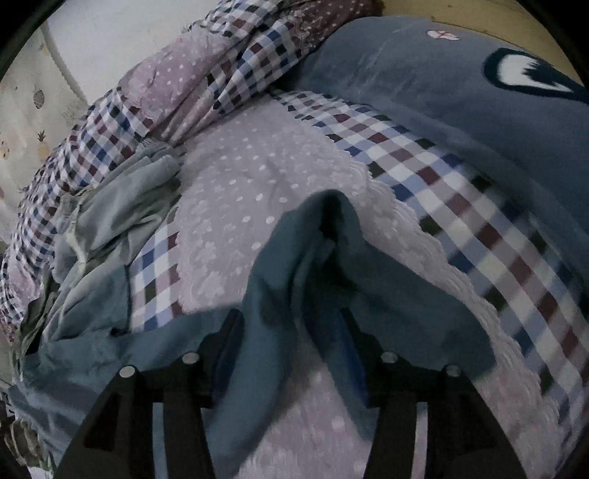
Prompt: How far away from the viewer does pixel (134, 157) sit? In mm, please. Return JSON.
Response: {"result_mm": 343}

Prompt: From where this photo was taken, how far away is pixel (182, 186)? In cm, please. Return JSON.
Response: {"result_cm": 31.7}

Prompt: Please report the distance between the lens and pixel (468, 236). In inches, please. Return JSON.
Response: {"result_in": 6.6}

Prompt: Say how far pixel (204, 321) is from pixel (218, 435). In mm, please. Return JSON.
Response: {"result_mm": 99}

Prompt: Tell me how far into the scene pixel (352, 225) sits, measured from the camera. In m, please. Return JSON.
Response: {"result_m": 0.161}

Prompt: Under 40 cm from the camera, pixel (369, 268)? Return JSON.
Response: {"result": true}

